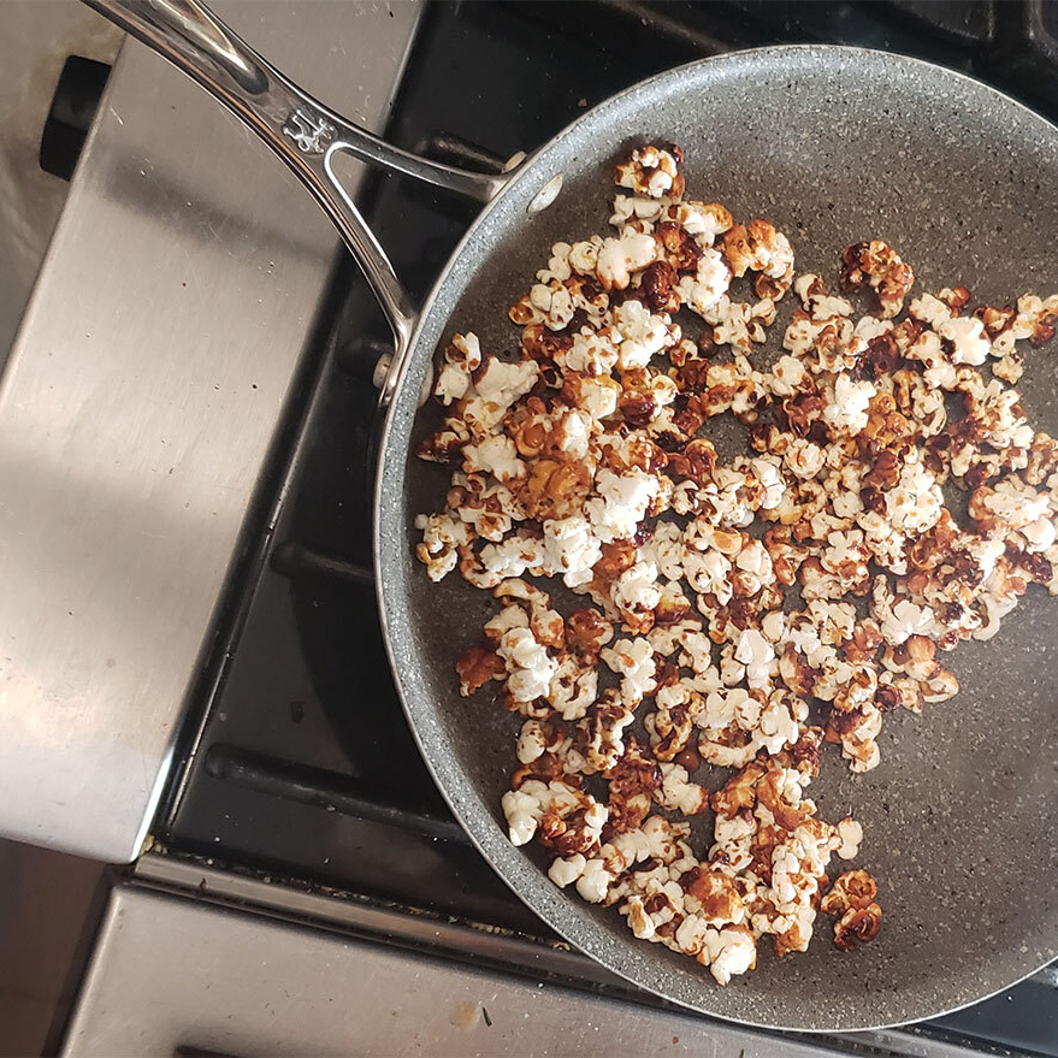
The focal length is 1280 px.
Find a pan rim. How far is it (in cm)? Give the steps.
Pixel: (430, 347)
Endpoints: (632, 87), (986, 998)
Size in the image = √((986 - 632)² + (998 - 87)²) = 977 px
Real size ≈ 30.0 cm
Distance = focal length × real size / size in the image = 1280 × 30.0 / 977 = 39.3 cm
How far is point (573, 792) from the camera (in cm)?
42.0
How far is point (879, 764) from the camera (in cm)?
45.9
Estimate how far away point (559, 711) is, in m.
0.43
